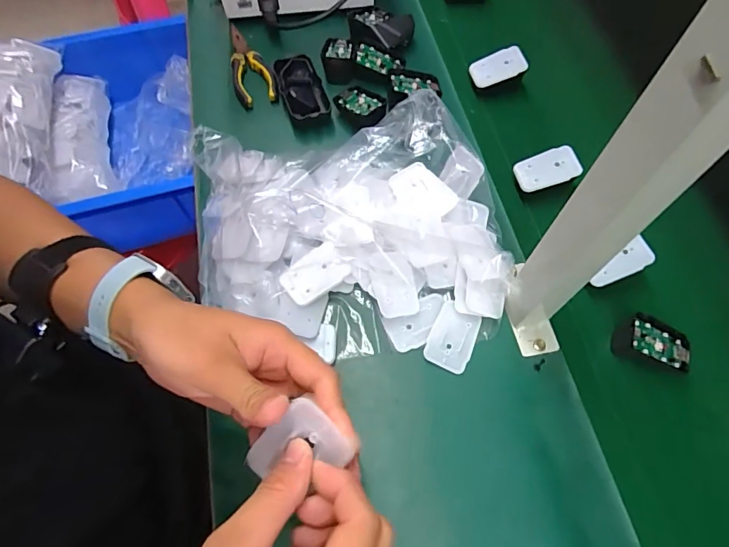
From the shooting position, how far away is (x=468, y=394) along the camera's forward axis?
42.6 cm

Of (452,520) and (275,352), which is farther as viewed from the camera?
(452,520)

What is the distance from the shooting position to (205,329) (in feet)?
0.872

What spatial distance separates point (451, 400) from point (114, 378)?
11.53 inches

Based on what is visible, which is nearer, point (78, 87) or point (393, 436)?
point (393, 436)

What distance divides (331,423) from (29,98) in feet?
2.549

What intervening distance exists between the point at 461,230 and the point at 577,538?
0.964 feet

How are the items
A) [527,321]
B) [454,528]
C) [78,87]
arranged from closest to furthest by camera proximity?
[454,528], [527,321], [78,87]

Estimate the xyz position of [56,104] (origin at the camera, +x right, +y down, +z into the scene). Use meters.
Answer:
(-0.539, -0.296, 0.812)

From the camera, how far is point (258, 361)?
267mm

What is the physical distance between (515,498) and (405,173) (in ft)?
1.088

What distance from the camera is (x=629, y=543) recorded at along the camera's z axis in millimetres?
367

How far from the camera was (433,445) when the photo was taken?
0.410m

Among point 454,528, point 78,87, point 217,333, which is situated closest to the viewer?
point 217,333

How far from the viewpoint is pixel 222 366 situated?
0.251m

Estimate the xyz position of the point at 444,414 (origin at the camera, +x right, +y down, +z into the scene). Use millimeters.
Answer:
(76, 132, 420)

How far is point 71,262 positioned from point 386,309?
0.260 m

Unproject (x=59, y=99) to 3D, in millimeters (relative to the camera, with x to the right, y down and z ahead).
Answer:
(-537, -307, 817)

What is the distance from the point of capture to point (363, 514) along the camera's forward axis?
0.206 meters

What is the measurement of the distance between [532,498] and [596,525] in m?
0.055

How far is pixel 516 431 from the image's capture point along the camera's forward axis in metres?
0.412

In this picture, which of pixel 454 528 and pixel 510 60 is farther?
pixel 510 60

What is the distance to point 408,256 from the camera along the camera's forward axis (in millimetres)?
454
